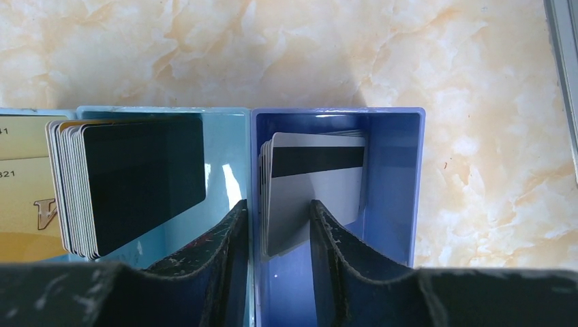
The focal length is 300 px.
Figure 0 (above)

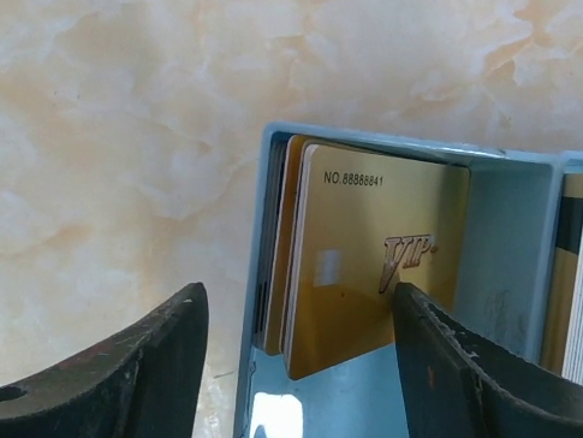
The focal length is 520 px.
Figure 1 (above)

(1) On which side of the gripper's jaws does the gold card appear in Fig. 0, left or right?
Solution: Left
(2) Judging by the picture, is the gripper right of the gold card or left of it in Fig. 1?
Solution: Left
